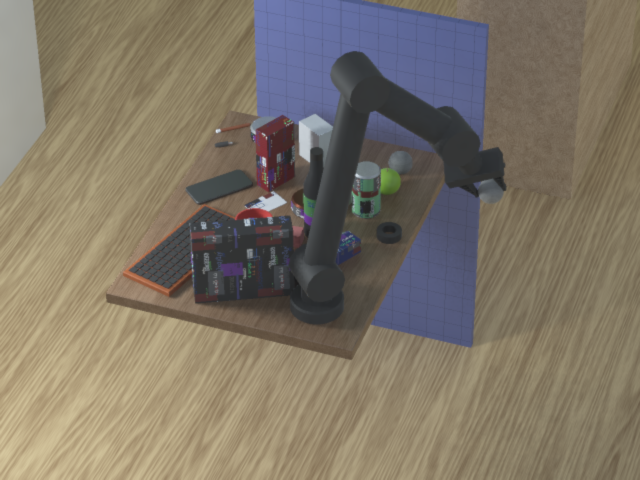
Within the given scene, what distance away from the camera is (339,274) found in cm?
474.8

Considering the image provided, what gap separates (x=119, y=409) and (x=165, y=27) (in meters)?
1.801

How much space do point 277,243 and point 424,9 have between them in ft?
8.490

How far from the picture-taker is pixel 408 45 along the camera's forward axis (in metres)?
5.392

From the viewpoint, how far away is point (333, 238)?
15.417 ft

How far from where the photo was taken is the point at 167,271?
4928 mm

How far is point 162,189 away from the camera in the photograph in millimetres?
6474

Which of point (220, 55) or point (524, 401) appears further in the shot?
point (220, 55)

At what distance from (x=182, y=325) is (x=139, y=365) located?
0.193 metres

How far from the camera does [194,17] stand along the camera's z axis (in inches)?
283.10

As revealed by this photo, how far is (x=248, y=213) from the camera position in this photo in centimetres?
495.2

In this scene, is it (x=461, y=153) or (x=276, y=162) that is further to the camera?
(x=276, y=162)

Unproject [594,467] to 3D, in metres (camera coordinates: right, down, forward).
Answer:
(0.692, 0.574, 5.565)

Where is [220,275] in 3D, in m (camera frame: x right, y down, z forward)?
(-0.217, 0.078, 4.821)

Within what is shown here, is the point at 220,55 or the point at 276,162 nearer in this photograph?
the point at 276,162

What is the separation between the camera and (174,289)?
192.37 inches

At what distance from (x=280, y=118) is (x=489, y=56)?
1.247m

